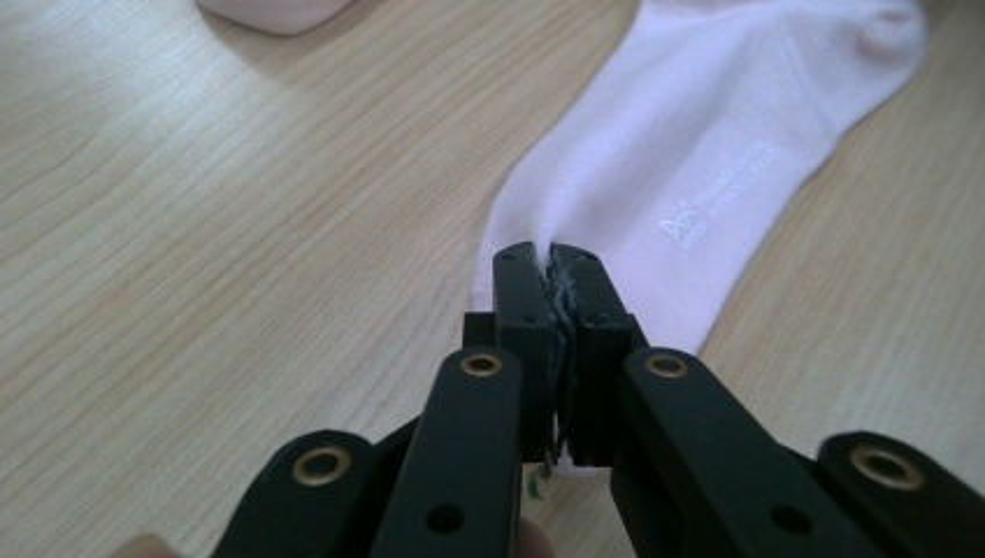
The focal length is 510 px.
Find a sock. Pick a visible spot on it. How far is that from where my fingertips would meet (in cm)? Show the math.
Where the fingertips would meet: at (535, 312), depth ≈ 11.4 cm
Sock: at (660, 177), depth ≈ 13.1 cm
Ahead = object depth - fingertip depth = 13.1 - 11.4 = 1.7 cm
Right of the fingertips ≈ 3.4 cm
Down from the fingertips ≈ -3.4 cm
Straight-line distance = sqrt(ahead^2 + right^2 + down^2) = sqrt(1.7^2 + 3.4^2 + (-3.4)^2) = 5.1 cm
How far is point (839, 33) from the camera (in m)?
0.157
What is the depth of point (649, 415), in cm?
6.4
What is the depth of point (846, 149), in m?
0.152
